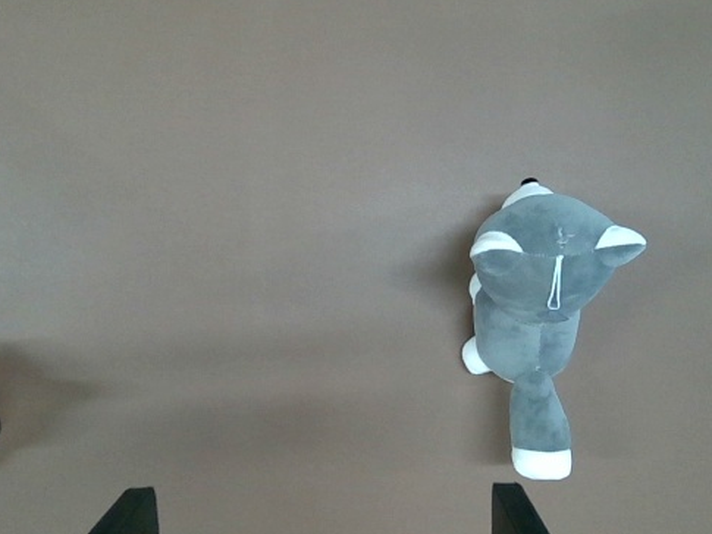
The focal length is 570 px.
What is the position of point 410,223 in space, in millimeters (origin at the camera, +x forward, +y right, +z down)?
(613, 58, -46)

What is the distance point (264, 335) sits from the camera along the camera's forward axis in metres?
0.618

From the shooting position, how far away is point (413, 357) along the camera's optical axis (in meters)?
0.613

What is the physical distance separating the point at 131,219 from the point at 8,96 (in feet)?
0.627

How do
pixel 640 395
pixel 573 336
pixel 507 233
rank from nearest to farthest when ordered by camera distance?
1. pixel 507 233
2. pixel 573 336
3. pixel 640 395

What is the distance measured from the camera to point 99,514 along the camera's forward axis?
24.55 inches

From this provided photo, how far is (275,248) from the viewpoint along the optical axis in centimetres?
61.7

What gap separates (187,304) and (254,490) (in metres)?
0.219

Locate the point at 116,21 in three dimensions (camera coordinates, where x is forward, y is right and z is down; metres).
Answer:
(0.624, -0.259, -0.266)

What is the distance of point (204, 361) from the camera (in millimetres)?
620

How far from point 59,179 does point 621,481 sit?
0.698 m

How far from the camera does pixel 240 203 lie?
61.8cm

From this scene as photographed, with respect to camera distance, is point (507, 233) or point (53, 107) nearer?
point (507, 233)

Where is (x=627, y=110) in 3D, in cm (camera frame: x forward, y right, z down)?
(60.4, 28.9, -16.6)

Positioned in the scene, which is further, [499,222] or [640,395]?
[640,395]

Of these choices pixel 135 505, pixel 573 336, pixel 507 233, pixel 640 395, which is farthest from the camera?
pixel 640 395

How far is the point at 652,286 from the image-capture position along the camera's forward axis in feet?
1.980

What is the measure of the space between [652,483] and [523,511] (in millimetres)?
583

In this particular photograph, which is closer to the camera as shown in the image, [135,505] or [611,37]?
[135,505]

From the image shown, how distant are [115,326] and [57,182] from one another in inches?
6.66

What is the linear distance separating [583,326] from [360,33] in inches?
15.58

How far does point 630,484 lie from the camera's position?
60.4cm

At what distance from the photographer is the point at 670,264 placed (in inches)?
23.73
